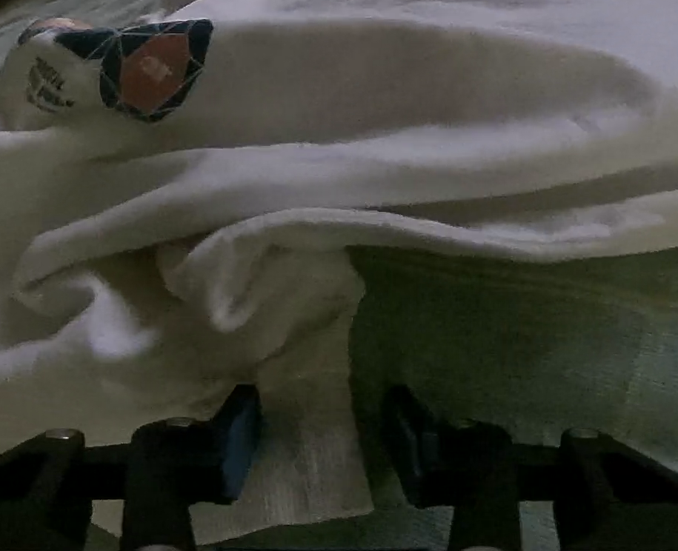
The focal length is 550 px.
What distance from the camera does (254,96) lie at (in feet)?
0.509

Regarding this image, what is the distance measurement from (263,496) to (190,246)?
0.225 ft

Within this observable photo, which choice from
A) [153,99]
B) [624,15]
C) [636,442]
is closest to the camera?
[636,442]

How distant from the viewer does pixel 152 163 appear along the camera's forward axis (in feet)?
0.510

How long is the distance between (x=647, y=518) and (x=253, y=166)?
11.4 centimetres

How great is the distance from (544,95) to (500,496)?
0.111 meters

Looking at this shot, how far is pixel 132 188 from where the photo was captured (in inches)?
6.11

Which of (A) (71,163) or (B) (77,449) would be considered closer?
(B) (77,449)

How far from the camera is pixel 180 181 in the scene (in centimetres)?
13.8

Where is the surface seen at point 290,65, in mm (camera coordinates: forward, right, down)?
(151, -14, -60)

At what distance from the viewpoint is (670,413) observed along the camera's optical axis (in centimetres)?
12.5

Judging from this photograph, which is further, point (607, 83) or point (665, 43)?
point (665, 43)

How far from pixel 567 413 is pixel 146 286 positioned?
0.119m

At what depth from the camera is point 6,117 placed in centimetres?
15.5

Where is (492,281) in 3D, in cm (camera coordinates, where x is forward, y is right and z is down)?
(16.2, 4.6, 0.2)

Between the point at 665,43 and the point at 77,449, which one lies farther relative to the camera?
the point at 665,43

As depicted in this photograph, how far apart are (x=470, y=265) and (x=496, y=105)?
49 mm

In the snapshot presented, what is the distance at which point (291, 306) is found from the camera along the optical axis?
0.149m

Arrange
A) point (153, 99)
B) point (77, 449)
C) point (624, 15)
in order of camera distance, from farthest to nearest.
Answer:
point (624, 15) > point (153, 99) > point (77, 449)

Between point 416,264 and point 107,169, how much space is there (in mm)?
101

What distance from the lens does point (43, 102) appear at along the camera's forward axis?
15.1 cm

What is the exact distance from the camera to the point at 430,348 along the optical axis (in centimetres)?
15.8

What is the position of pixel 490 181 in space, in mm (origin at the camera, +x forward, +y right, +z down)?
(128, 36, -22)
